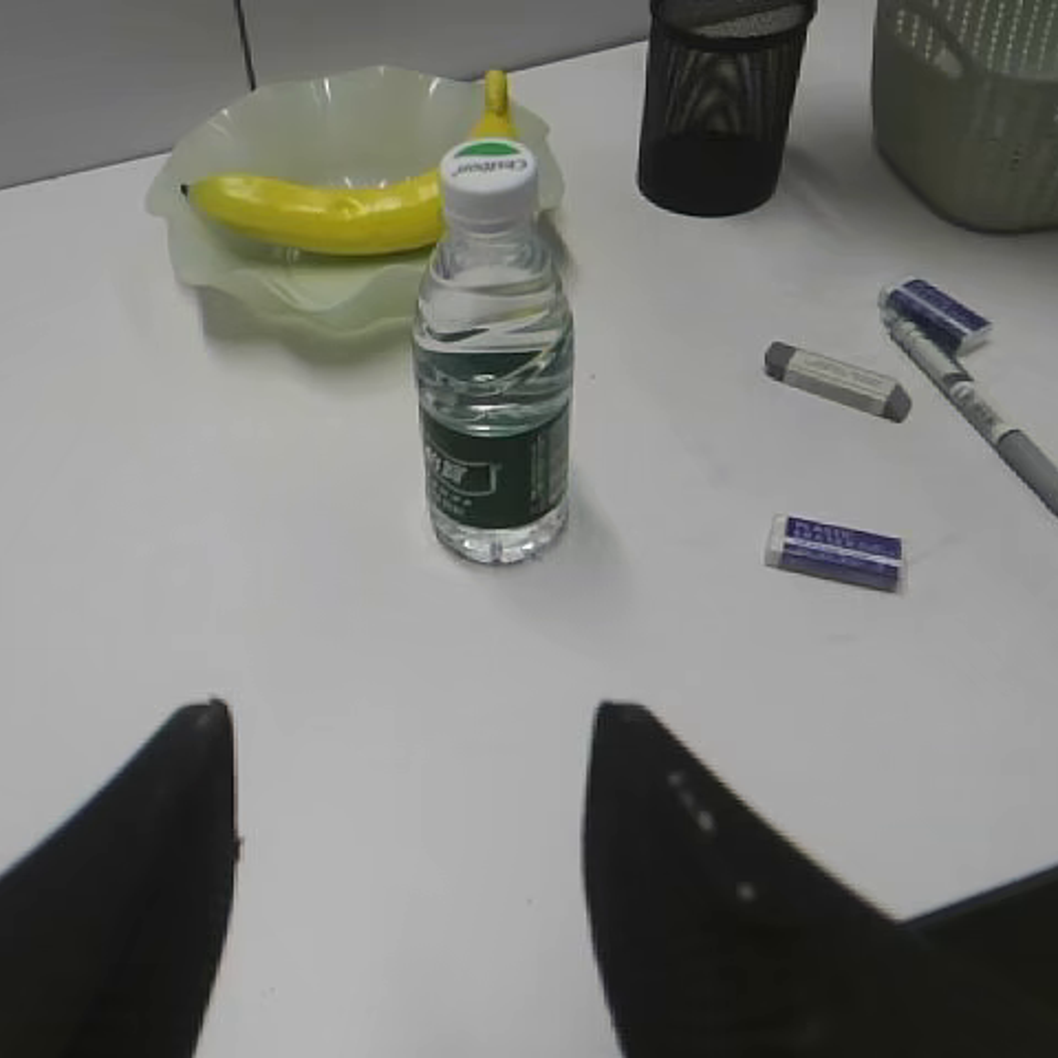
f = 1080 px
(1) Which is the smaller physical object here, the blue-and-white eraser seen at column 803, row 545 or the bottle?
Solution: the blue-and-white eraser
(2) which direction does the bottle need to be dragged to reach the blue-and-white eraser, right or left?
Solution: right
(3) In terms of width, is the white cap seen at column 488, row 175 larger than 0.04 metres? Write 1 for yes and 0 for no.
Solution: 0
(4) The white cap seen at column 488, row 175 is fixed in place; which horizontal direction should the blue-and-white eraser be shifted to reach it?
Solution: left
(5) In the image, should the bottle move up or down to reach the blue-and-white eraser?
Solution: down
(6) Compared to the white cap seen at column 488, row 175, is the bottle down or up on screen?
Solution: down
